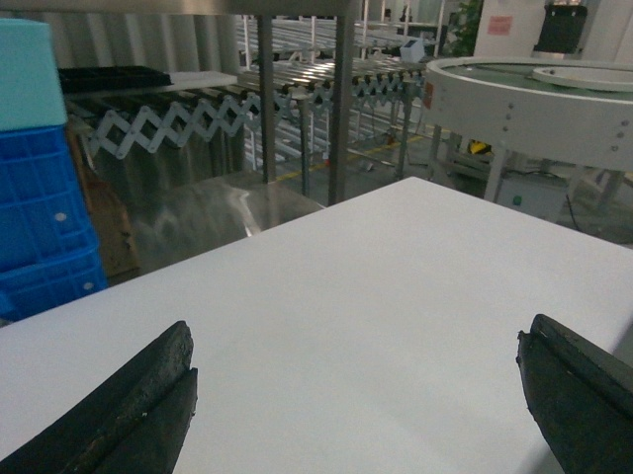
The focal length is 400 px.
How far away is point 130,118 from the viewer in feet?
4.644

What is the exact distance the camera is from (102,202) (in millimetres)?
951

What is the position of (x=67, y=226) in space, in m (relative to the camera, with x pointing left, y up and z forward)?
(0.326, 0.023, 0.501)

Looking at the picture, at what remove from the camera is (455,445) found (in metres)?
0.364

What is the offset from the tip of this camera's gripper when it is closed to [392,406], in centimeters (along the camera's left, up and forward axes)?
(-5.7, -14.0, 30.0)

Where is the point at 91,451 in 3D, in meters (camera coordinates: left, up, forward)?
(0.037, -0.033, 0.063)

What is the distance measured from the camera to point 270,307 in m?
0.543

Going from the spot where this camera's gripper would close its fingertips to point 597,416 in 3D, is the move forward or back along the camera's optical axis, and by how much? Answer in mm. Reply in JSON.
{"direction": "back", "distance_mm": 21}

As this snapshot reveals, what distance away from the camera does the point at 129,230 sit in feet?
3.172

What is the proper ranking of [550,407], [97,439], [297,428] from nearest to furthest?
1. [97,439]
2. [550,407]
3. [297,428]

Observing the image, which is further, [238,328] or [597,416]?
[238,328]

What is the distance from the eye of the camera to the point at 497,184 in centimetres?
177.4

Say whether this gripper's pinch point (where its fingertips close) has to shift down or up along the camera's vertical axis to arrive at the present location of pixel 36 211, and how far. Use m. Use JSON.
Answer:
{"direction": "up", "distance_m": 0.062}

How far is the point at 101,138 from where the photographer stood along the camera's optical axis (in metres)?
1.331

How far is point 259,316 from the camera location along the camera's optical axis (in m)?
0.525

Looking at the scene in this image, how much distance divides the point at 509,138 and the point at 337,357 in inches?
60.38

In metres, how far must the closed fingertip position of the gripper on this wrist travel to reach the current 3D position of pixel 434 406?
0.346

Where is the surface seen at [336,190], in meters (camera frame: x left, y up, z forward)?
(-0.034, 0.179, 1.299)

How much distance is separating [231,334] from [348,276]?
0.655 feet

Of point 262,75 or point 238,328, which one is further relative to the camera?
point 262,75

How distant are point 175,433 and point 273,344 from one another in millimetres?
398

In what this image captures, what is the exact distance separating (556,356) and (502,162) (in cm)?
182.6

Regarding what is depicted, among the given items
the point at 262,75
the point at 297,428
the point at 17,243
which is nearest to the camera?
the point at 297,428

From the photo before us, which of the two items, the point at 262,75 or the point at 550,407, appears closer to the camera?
the point at 550,407

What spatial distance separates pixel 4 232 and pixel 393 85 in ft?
7.736

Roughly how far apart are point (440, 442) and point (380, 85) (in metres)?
2.311

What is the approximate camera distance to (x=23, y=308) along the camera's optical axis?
50.1 centimetres
